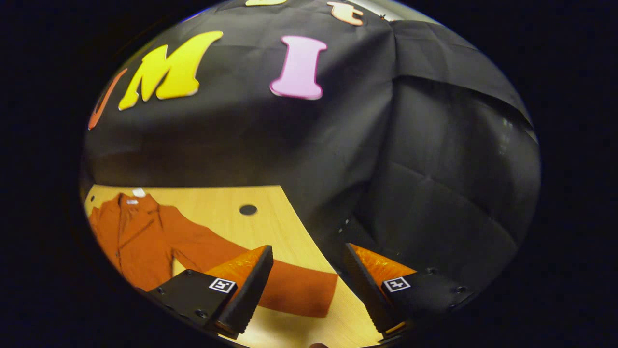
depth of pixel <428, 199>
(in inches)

About 18.2 inches.

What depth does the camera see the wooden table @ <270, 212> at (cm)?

About 42.4 centimeters.

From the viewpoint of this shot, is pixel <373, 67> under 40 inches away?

Yep.

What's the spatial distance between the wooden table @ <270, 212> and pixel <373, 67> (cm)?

About 74.7 centimeters.

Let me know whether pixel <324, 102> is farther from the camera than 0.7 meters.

Nope.

